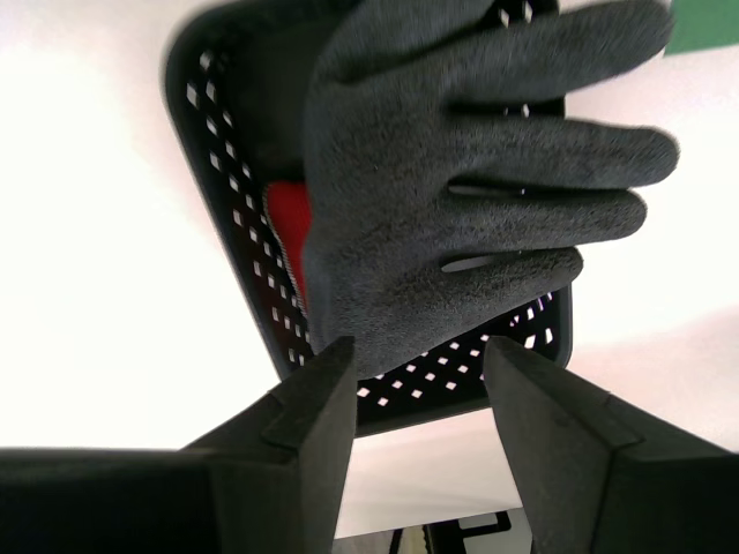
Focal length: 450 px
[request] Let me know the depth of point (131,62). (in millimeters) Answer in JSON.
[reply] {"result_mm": 192}
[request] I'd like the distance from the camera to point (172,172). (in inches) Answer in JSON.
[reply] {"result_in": 8.4}
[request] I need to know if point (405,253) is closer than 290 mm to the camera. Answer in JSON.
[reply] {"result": true}
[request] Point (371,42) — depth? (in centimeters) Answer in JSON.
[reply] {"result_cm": 13.1}
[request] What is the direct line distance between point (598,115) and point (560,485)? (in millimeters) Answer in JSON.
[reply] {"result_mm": 205}
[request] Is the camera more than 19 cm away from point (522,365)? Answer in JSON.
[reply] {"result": false}
